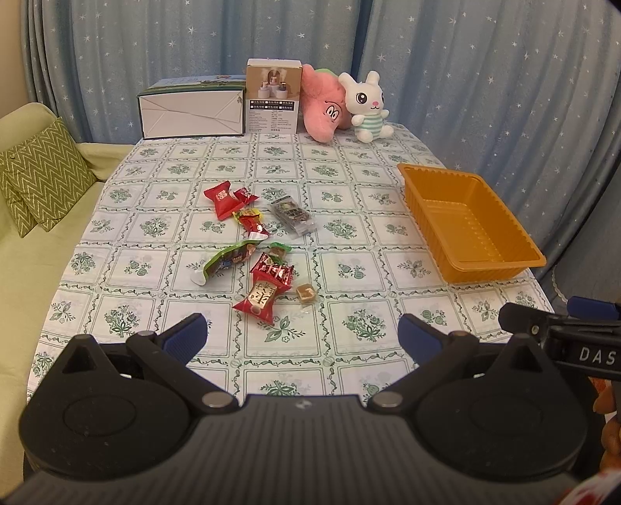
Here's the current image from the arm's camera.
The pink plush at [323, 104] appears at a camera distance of 0.669 meters.
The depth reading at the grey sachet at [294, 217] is 0.442 meters.
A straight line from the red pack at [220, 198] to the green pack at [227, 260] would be 0.134 meters long.
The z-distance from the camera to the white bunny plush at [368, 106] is 0.652 meters.
